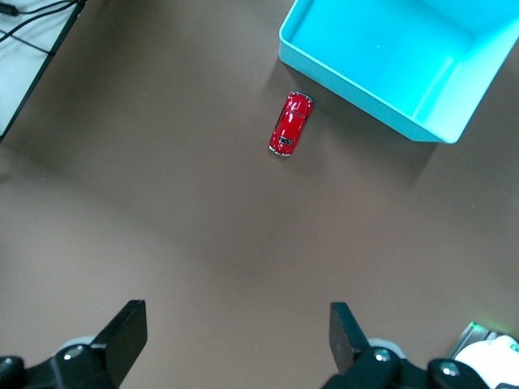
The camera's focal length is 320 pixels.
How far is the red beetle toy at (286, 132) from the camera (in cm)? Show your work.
Actual size ≈ 11.3 cm
Opposite edges: (277, 154), (303, 94)
Apparent size = √((303 − 277)² + (154 − 94)²) = 65 px
Distance = focal length × actual size / apparent size = 320 × 11.3 / 65 = 55.6 cm
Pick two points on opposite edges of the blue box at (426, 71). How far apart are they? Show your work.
Actual size ≈ 30.3 cm
Opposite edges: (300, 71), (497, 71)
Apparent size = 497 − 300 = 197 px
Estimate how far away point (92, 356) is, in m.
0.11
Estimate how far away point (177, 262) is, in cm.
57.0
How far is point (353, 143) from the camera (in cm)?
57.6
